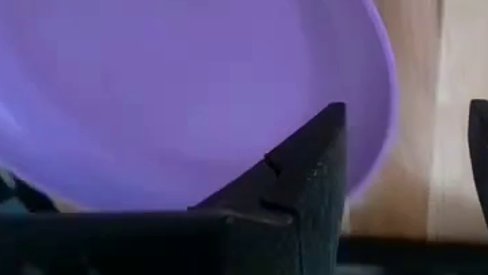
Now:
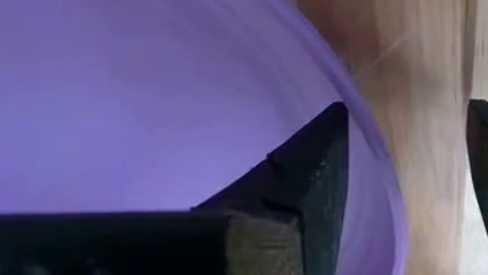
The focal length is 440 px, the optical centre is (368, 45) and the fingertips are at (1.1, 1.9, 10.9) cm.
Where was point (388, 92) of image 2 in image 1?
[387, 12]
